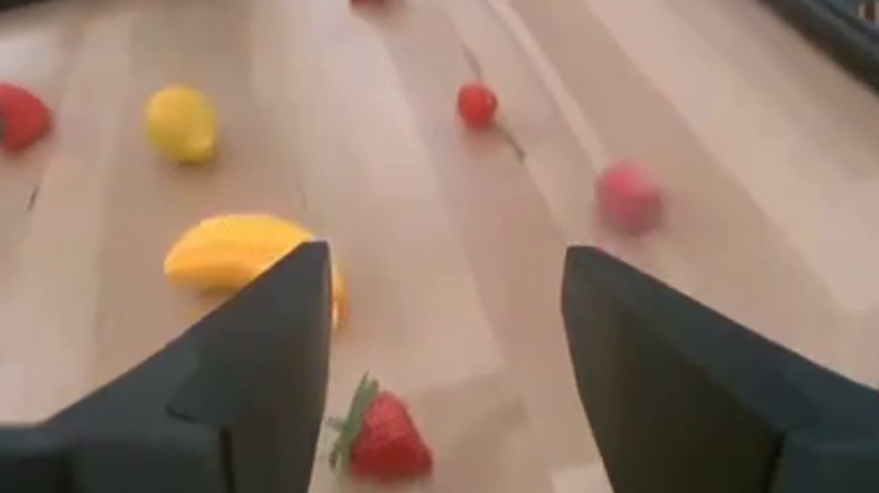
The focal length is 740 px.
Prompt: Teleop here, how wide is the yellow lemon at (179, 108) so I can set the jaws?
Response: It's about 4.2 cm across.

Prompt: Quick one: is the red strawberry at (380, 446) under 6 cm wide? True or false?
Response: true

Prompt: Between the red strawberry at (380, 446) and the yellow lemon at (179, 108), what's closest to the camera?
Response: The red strawberry, by the look of it.

